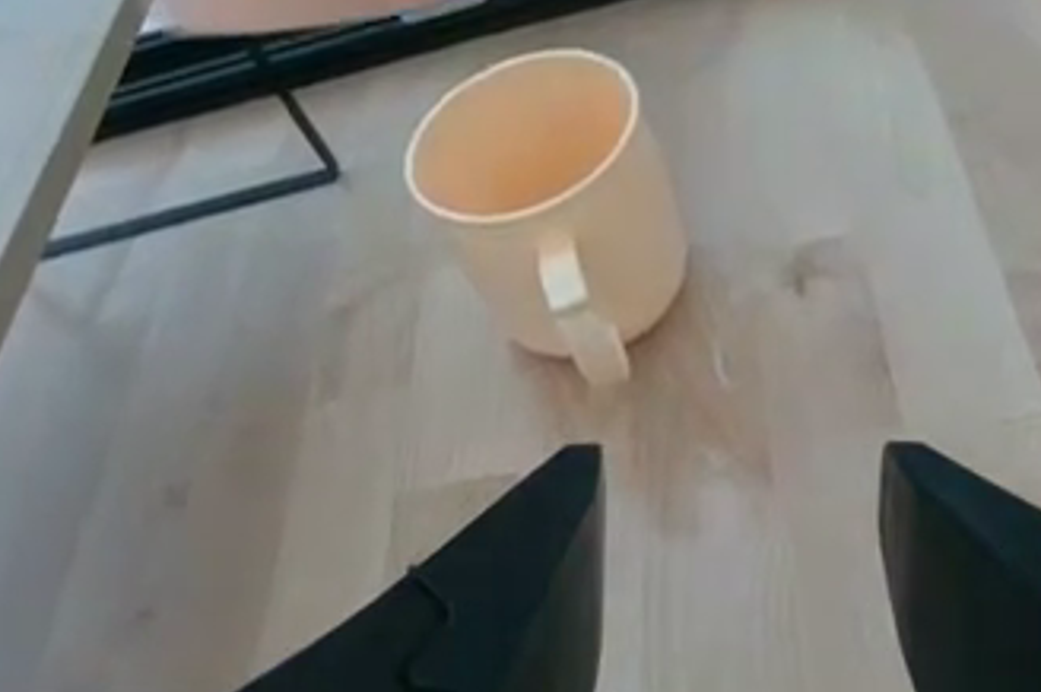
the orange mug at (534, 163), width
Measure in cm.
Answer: 7.9 centimeters
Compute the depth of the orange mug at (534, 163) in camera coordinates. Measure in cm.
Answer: 40.4 centimeters
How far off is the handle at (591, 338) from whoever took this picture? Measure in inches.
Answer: 13.2 inches
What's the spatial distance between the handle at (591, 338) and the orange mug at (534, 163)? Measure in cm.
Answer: 9.9 centimeters
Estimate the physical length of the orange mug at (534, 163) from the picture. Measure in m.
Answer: 0.114 meters
